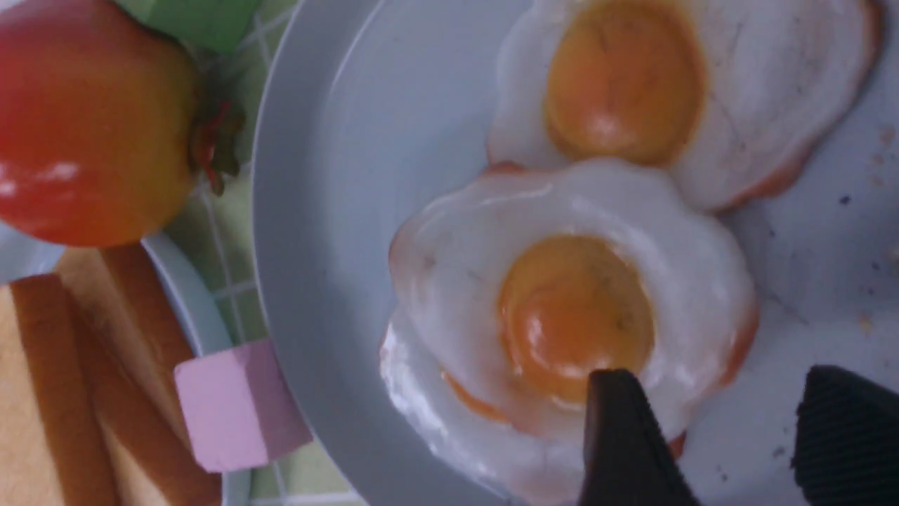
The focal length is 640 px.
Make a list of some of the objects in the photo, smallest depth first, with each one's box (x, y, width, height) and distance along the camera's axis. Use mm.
- fried egg: [487, 0, 394, 210], 144 mm
- fried egg: [381, 158, 377, 348], 160 mm
- pink cube: [175, 339, 137, 133], 196 mm
- gray plate: [254, 0, 645, 506], 198 mm
- bread slice: [0, 275, 119, 231], 214 mm
- bread slice: [70, 299, 151, 207], 224 mm
- bread slice: [56, 245, 137, 203], 251 mm
- light blue plate: [0, 223, 251, 283], 298 mm

